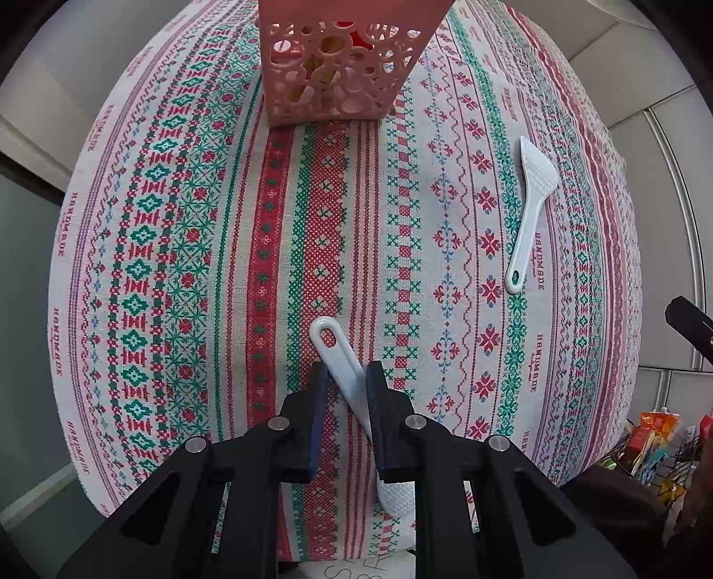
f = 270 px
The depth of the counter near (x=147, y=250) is 11.1 cm.
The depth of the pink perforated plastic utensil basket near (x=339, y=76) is 9.6 cm.
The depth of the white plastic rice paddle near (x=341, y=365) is 12.7 cm.
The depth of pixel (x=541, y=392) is 15.6 cm.
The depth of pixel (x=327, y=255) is 12.9 cm.
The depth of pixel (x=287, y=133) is 12.7 cm.
